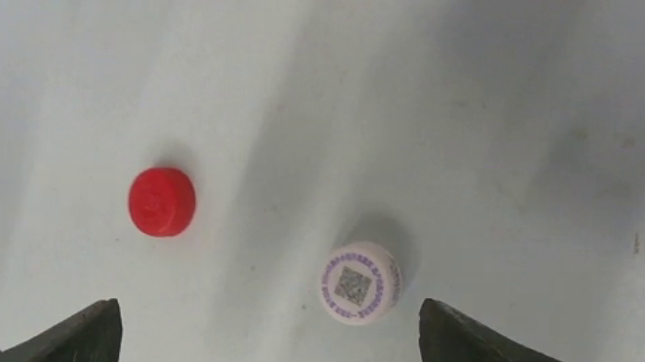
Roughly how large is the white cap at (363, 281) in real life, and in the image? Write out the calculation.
Physical size: about 3.0 cm
Edges: (323, 302), (397, 265)
Size in the image = sqrt((397 - 323)^2 + (302 - 265)^2) = 83 px
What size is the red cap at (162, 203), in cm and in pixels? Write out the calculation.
Physical size: about 3.1 cm
Edges: (162, 167), (162, 236)
Size in the image = 236 - 167 = 69 px
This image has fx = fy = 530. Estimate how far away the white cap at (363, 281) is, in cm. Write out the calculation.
Distance from the camera = focal length * physical size / size in the image = 530 * 3.0 / 83 = 19.2 cm
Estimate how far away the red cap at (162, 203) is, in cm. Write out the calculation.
Distance from the camera = focal length * physical size / size in the image = 530 * 3.1 / 69 = 23.8 cm
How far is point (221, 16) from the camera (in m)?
0.226
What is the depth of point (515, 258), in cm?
17.4
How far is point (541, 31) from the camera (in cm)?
16.6
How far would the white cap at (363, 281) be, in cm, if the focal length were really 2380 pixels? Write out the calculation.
Distance from the camera = focal length * physical size / size in the image = 2380 * 3.0 / 83 = 86.0 cm
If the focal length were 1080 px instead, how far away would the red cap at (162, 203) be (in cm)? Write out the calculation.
Distance from the camera = focal length * physical size / size in the image = 1080 * 3.1 / 69 = 48.5 cm
